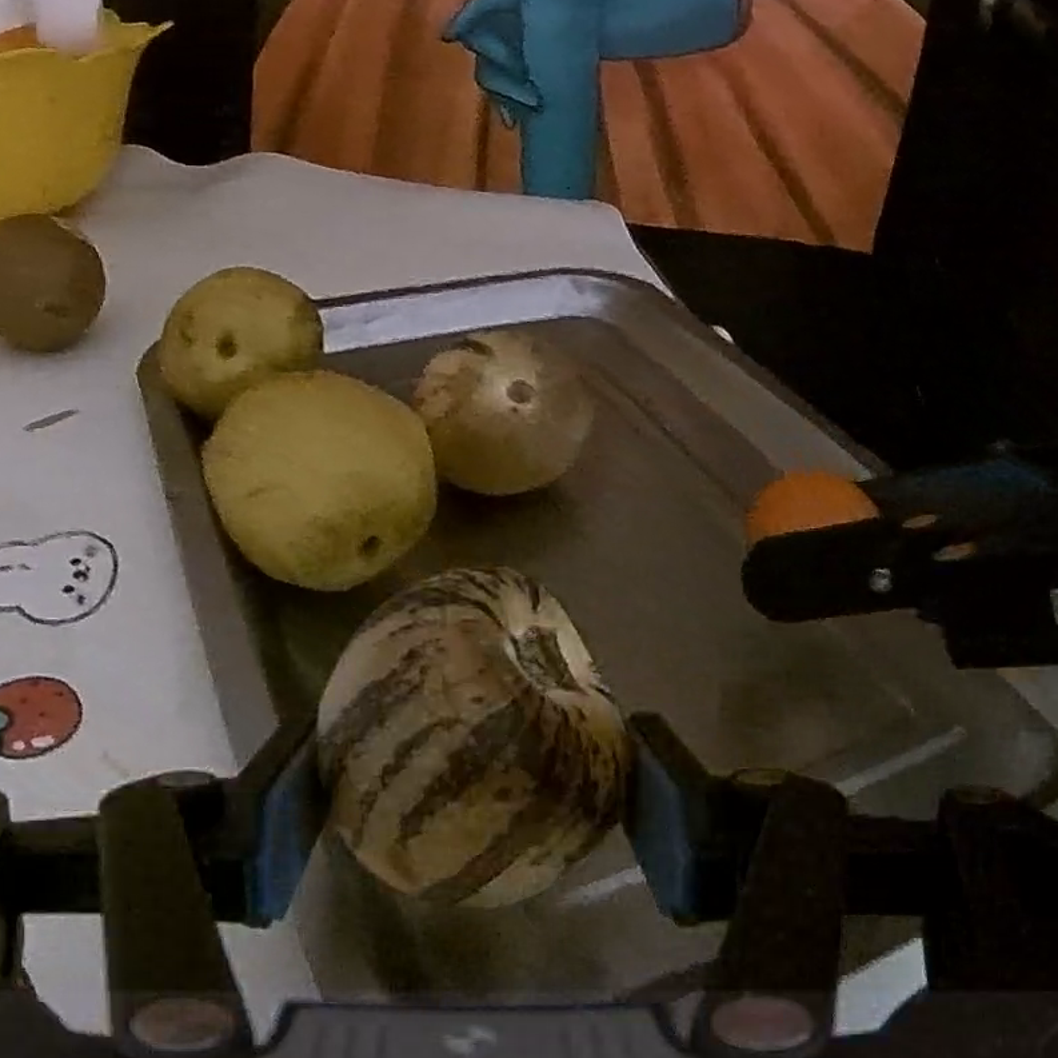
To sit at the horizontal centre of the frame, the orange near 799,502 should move left.
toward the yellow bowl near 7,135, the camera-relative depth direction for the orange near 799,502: farther
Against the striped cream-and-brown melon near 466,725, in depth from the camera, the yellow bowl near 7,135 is farther.
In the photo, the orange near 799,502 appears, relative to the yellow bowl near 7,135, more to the right.
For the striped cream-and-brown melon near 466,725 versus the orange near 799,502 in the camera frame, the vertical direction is down.
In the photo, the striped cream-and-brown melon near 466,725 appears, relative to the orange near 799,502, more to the left.
